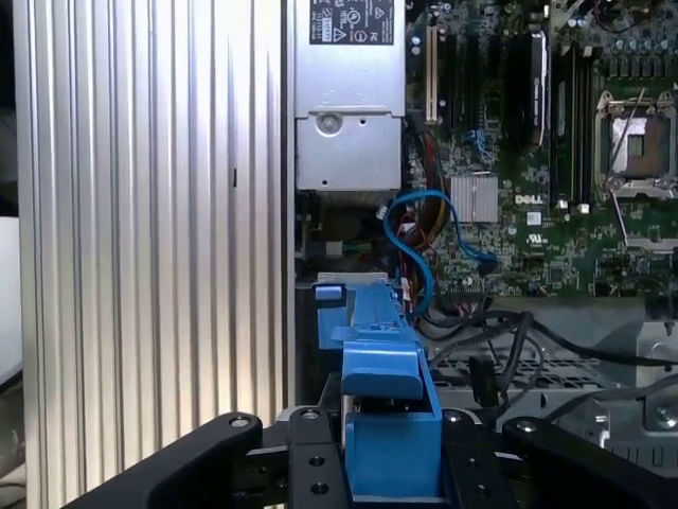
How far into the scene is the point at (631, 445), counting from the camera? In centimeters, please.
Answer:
around 32.1 cm
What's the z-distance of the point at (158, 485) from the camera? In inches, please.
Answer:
around 3.3 in
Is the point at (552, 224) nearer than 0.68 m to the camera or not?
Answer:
yes
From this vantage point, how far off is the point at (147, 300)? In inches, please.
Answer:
around 16.2 in
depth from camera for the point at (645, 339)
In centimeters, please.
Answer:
around 31.9 cm
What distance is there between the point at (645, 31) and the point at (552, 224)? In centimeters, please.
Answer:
around 19.9 cm
